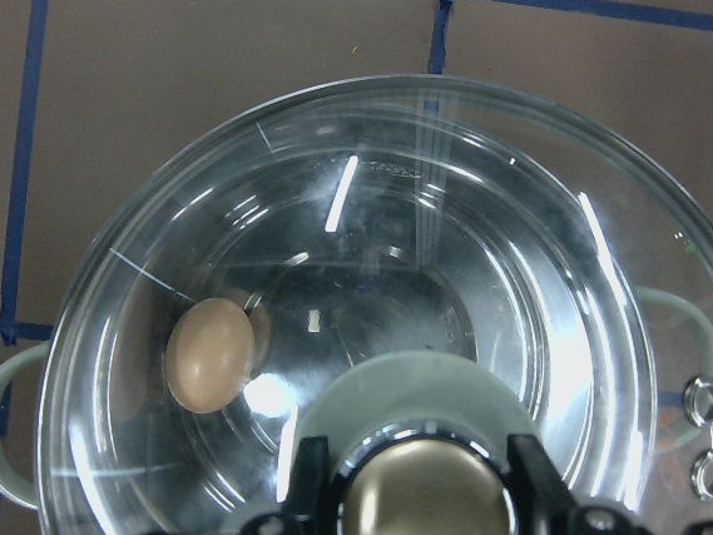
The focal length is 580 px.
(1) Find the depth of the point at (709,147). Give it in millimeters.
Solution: Roughly 355mm from the viewpoint.
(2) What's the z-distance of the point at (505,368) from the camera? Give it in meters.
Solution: 0.293m.
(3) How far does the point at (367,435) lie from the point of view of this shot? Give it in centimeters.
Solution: It's roughly 14.5cm from the lens.
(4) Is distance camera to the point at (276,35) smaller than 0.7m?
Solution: Yes.
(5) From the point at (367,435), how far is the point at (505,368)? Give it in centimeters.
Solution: 16.5cm
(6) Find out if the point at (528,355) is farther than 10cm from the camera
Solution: Yes.
